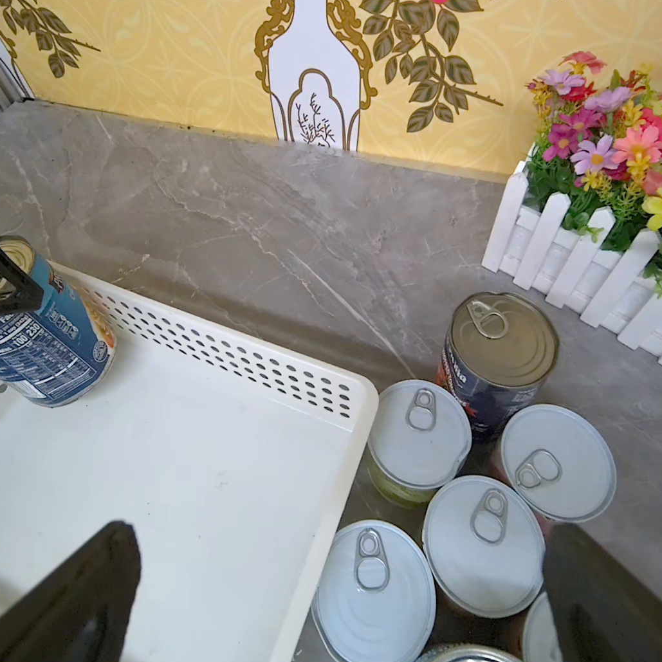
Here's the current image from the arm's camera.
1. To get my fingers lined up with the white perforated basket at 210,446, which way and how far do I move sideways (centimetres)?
It's 10.8 centimetres to the left.
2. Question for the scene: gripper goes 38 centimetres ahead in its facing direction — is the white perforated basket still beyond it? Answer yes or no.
no
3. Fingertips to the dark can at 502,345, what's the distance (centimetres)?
It's 23.5 centimetres.
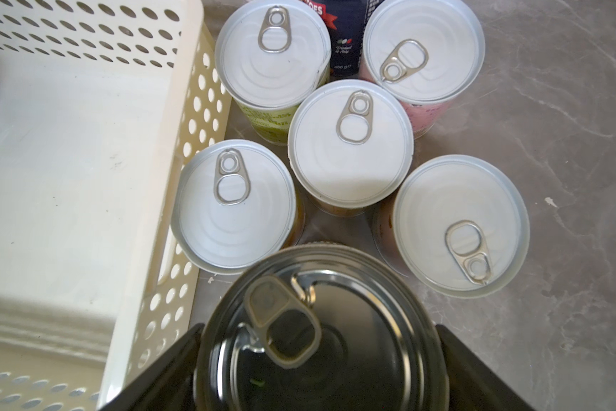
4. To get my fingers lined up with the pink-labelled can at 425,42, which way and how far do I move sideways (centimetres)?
It's 6.8 centimetres to the right.
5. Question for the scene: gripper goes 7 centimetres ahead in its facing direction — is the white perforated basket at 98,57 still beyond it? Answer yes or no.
yes
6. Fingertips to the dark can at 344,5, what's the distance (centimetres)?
It's 17.6 centimetres.
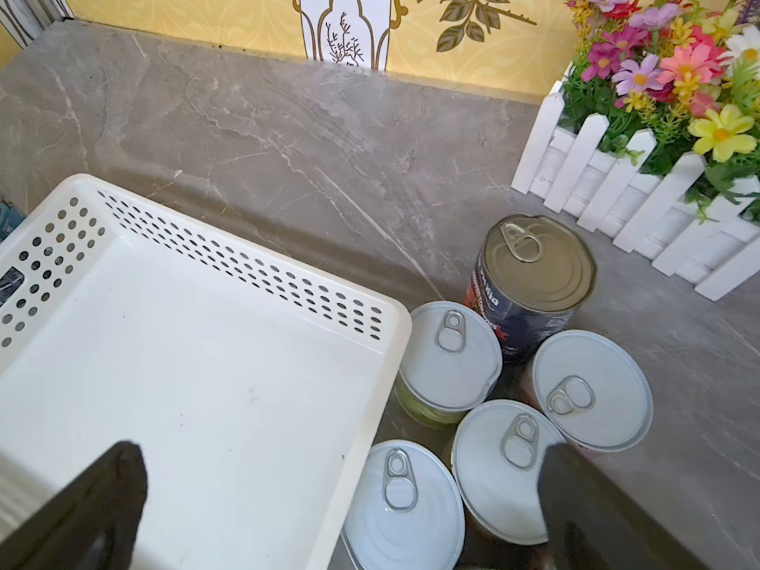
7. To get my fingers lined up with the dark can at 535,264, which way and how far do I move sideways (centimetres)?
It's 13.5 centimetres to the right.
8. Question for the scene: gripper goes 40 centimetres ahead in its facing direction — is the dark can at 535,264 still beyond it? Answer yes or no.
no
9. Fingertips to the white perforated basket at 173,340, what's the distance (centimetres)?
It's 32.9 centimetres.
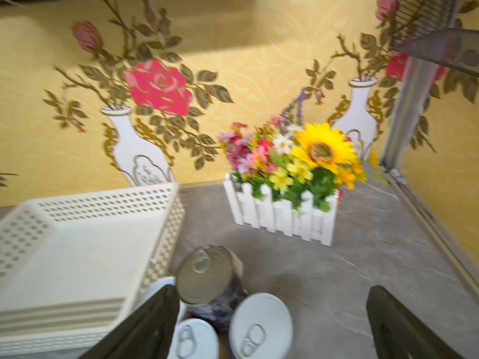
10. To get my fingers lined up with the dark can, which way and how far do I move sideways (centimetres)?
It's 6.7 centimetres to the left.
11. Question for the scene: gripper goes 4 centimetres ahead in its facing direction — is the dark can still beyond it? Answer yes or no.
yes
